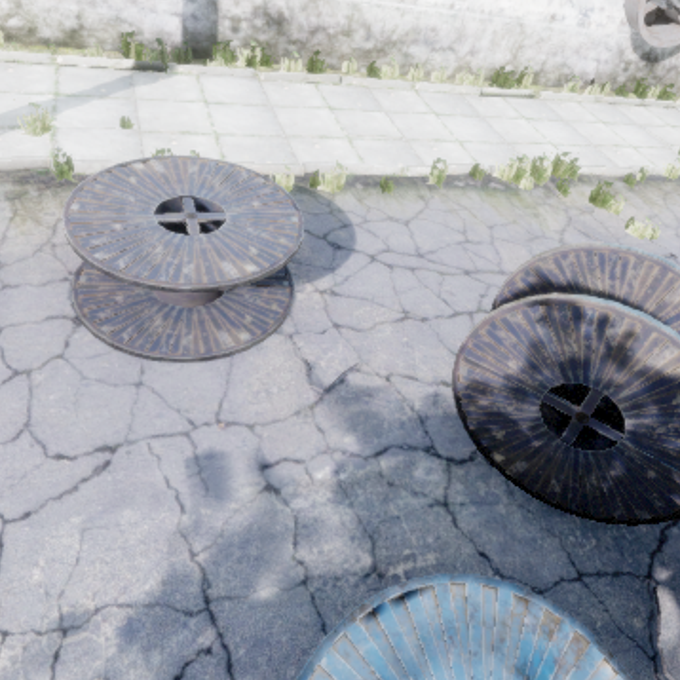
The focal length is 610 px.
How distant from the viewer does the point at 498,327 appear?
442 cm

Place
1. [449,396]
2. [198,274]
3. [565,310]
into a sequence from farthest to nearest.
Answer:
[449,396]
[198,274]
[565,310]

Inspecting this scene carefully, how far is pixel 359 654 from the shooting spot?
338 cm

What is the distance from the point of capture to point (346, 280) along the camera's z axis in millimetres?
6827

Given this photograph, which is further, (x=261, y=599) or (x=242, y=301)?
(x=242, y=301)

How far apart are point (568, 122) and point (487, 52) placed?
225 centimetres

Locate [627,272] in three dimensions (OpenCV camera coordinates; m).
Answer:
(2.26, -0.53, 4.49)

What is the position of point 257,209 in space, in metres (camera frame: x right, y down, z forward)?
(-0.79, -1.31, 5.97)

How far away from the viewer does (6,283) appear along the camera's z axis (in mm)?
6017

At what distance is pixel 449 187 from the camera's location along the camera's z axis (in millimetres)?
8706

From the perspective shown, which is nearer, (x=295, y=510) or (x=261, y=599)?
(x=261, y=599)

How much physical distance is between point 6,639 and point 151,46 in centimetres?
901

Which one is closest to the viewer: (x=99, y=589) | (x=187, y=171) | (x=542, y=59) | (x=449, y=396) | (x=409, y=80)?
(x=99, y=589)

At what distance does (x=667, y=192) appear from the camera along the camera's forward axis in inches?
390

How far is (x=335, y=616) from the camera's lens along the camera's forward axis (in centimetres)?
437

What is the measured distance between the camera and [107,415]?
17.1 feet

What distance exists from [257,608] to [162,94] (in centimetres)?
765

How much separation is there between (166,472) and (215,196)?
2633 mm

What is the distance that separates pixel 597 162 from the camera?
405 inches

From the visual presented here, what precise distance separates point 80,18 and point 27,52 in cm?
95

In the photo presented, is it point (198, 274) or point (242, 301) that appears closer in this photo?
point (198, 274)

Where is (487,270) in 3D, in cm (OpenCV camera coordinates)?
(186, -89, 739)

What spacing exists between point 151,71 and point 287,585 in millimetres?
8334
